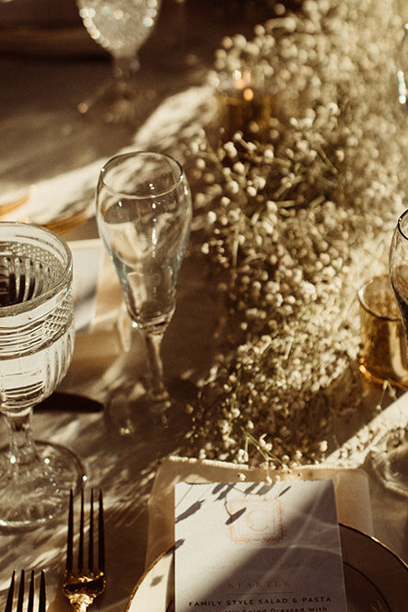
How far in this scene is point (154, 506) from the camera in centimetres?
104

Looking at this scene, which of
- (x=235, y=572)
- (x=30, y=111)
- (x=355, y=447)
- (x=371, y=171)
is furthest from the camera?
(x=30, y=111)

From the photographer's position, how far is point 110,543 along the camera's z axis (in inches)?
41.8

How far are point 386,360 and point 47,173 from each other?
23.3 inches

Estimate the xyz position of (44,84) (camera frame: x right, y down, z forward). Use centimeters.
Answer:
(-24, -34, 173)

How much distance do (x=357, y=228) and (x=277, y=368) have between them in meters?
0.26

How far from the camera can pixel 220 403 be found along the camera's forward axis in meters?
1.16

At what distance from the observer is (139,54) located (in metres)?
1.77

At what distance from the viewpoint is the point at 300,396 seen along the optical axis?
3.82ft

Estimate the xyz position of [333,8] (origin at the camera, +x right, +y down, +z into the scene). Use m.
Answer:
(0.21, -0.47, 1.78)

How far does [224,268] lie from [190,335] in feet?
0.36

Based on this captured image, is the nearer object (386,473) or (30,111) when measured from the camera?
(386,473)

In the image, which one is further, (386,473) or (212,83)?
(212,83)

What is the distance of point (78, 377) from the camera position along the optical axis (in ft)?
4.06

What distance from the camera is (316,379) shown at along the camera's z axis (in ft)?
3.89

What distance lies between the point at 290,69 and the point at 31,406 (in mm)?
672

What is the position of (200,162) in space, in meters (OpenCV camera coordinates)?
(0.00, -0.17, 1.36)

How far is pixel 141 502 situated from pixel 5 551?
130 millimetres

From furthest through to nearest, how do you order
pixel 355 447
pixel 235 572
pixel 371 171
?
1. pixel 371 171
2. pixel 355 447
3. pixel 235 572

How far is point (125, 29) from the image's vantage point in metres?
1.60

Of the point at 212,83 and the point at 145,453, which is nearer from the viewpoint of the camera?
the point at 145,453

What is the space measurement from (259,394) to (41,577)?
28 cm

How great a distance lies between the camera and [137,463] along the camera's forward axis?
44.8 inches
